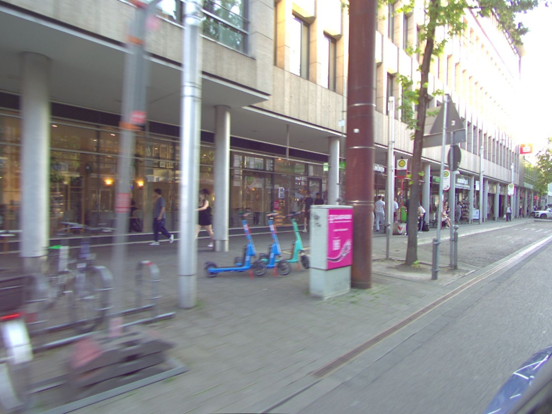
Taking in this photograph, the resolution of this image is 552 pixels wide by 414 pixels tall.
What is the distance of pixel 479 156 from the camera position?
91.9ft

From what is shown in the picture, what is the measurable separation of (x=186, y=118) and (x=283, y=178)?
57.5ft

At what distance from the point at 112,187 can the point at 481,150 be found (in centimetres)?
2854

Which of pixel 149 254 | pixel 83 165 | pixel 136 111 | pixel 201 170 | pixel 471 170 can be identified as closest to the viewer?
pixel 136 111

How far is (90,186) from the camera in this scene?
1401 centimetres

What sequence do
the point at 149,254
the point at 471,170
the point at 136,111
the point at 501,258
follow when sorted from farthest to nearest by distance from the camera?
the point at 471,170, the point at 501,258, the point at 149,254, the point at 136,111

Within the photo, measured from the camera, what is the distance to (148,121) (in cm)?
751

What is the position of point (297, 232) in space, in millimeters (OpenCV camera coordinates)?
(455, 510, 7364)

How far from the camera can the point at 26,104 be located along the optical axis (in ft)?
18.7

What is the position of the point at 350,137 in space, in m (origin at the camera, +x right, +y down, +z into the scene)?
(1.33, -1.20, 6.29)

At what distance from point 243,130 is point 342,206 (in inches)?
299

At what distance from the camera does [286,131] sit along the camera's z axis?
12.8m

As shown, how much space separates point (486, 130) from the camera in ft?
97.2

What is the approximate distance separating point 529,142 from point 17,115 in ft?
169

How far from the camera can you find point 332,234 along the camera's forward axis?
551 centimetres

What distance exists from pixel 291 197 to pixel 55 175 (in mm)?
10202

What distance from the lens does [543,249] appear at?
12.9 m

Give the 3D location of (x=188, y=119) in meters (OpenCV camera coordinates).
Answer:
(-1.20, -1.14, 4.56)

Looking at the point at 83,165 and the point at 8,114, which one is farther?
the point at 83,165

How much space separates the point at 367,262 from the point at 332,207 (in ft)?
12.7

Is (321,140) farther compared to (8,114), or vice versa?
(321,140)

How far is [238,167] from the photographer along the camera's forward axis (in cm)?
1676

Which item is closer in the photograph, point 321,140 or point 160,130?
point 160,130
